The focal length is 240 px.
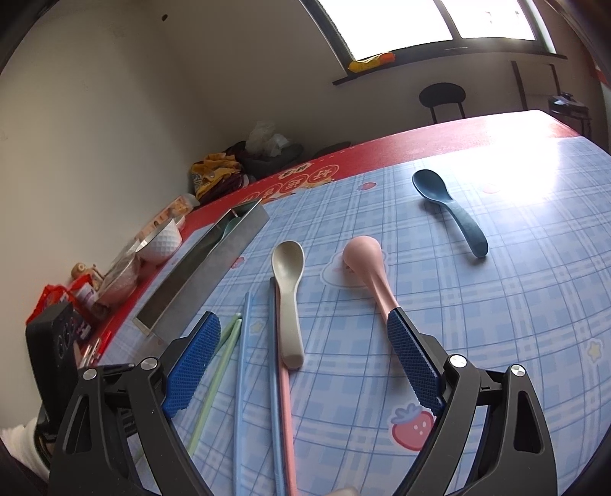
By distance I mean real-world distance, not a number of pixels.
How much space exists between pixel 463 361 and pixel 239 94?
4.993ft

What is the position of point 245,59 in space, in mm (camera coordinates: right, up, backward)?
(-319, 1112, -980)

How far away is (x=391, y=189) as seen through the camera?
11.65 inches

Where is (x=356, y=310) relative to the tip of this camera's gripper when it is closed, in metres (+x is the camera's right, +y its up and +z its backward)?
(0.042, -0.008, -0.051)

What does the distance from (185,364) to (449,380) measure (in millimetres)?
99

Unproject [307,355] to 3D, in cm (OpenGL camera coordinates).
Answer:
(0.5, -7.7, -16.8)

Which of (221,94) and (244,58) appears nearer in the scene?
(244,58)

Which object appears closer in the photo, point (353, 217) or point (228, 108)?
point (353, 217)

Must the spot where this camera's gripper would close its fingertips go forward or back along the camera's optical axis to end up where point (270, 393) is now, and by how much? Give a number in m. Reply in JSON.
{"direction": "forward", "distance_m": 0.020}

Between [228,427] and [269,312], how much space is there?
115 millimetres

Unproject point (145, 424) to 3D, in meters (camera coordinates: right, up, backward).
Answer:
(-0.043, -0.047, -0.041)

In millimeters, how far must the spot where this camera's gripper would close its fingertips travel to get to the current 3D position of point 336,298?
76

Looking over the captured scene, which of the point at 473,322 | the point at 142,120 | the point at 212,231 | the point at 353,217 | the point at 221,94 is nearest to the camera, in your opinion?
the point at 473,322

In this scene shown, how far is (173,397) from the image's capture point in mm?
63

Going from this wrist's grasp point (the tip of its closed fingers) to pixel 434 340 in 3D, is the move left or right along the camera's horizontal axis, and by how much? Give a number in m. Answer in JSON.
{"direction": "right", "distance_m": 0.054}

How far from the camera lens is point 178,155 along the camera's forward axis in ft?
3.407

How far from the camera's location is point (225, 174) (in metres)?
0.950

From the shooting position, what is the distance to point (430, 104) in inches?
33.16

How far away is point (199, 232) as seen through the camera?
0.583 m

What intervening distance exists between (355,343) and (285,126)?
133.5 cm

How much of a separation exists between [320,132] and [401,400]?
1.319 metres

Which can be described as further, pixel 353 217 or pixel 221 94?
pixel 221 94

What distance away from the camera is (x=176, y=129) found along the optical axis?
102.2cm

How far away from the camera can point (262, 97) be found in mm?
1127

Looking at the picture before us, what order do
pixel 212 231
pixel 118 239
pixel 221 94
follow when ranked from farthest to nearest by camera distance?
1. pixel 221 94
2. pixel 118 239
3. pixel 212 231

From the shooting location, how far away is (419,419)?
0.309 ft
